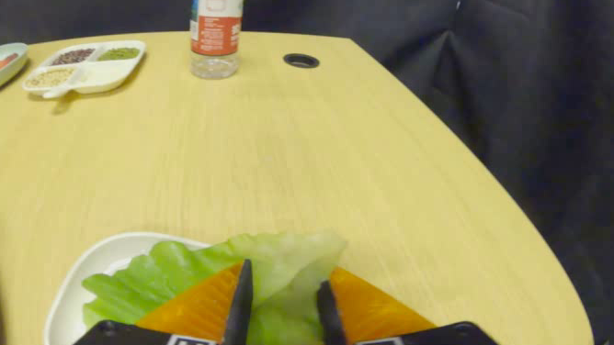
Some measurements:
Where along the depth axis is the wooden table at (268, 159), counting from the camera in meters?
0.260 m
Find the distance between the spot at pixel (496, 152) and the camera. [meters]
0.644 m
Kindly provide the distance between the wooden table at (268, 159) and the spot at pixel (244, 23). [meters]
0.534 m
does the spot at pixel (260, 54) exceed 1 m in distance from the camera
no
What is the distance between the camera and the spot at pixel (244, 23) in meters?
0.606 m
